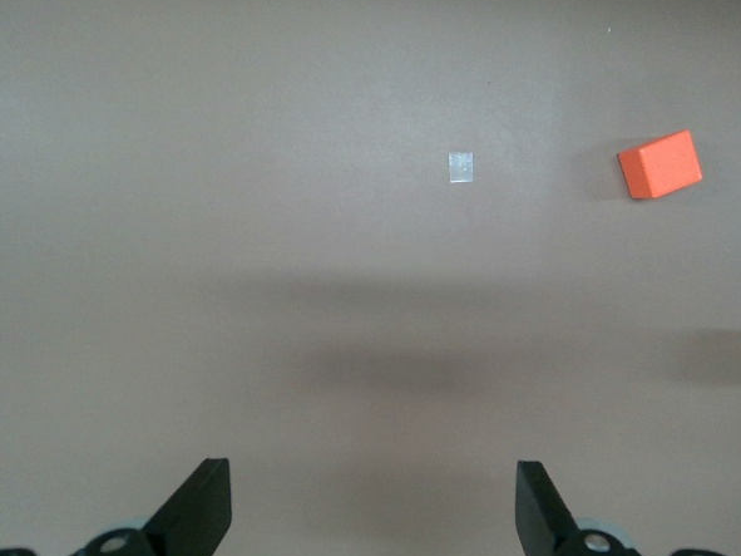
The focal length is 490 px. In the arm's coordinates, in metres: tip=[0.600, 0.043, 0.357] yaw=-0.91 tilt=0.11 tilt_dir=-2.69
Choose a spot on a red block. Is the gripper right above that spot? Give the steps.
Red block: pixel (661, 166)
Going straight down, the gripper lands at: (403, 278)
Offset right in the image ≈ 0.245 m
Offset up in the image ≈ 0.110 m
Image right, in the arm's axes = (cos(yaw), sin(yaw)) = (cos(-0.91), sin(-0.91)) = (0.614, -0.790)
Image up, in the arm's axes = (-sin(yaw), cos(yaw)) = (0.790, 0.614)
Move = offset right × image right + offset up × image up = 0.245 × (0.614, -0.790) + 0.110 × (0.790, 0.614) = (0.237, -0.126) m
New position = tip + move = (0.600, 0.043) + (0.237, -0.126) = (0.837, -0.083) m
Length of the move = √(0.237² + (-0.126)²) = 0.268 m
Lined up (within 0.02 m)? 0.268 ≥ 0.02, so no
